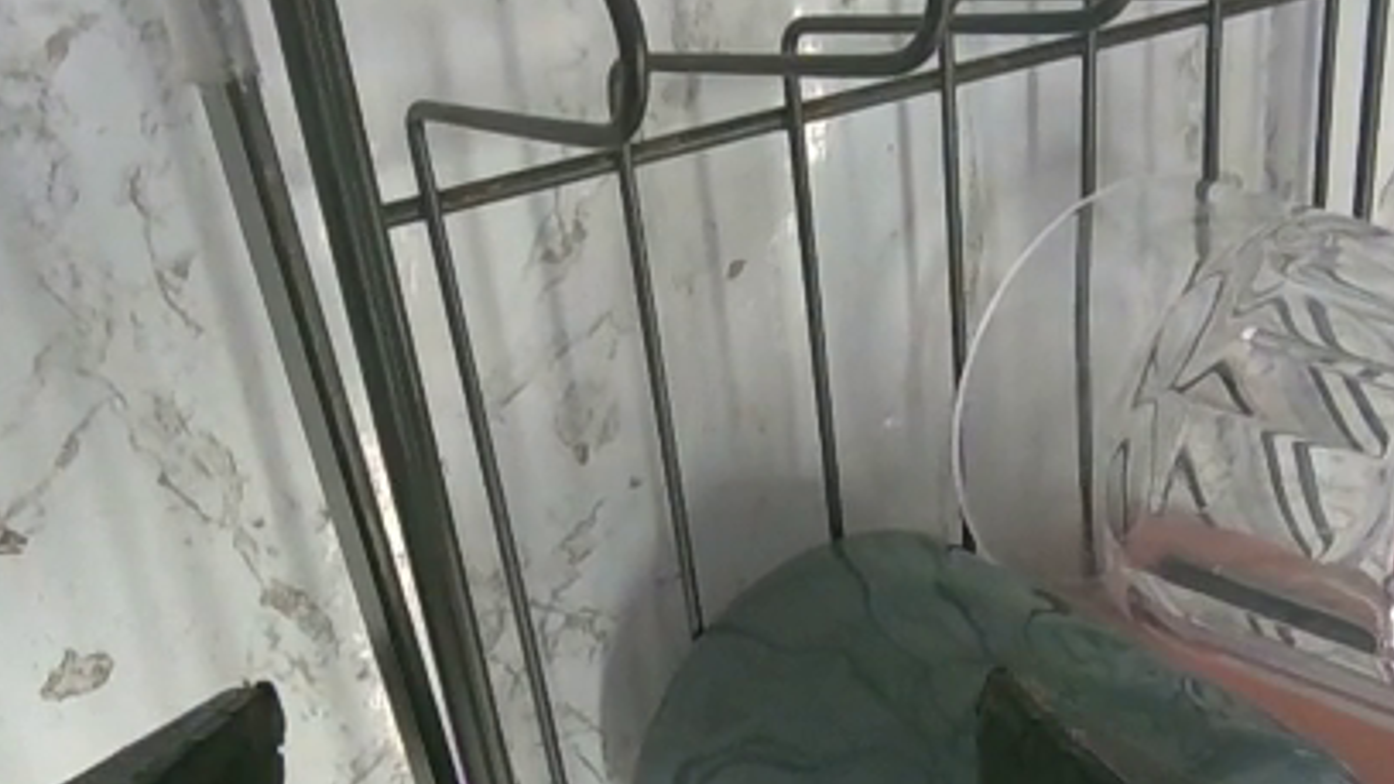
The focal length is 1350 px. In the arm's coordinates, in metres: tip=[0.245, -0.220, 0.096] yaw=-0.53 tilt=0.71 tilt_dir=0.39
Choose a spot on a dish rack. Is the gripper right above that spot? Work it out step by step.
Dish rack: at (844, 63)
Where the gripper would land: (393, 513)
Gap right in the image ≈ 0.085 m
Gap up in the image ≈ 0.070 m
Image right, in the arm's axes = (cos(yaw), sin(yaw)) = (cos(-0.53), sin(-0.53)) = (0.863, -0.506)
Image up, in the arm's axes = (-sin(yaw), cos(yaw)) = (0.506, 0.863)
Move = gap right × image right + gap up × image up = 0.085 × (0.863, -0.506) + 0.070 × (0.506, 0.863) = (0.109, 0.017) m
New position = tip + move = (0.245, -0.220) + (0.109, 0.017) = (0.354, -0.203) m
Distance to move = √(0.109² + 0.017²) = 0.110 m
Lined up (within 0.02 m)? 0.110 ≥ 0.02, so no
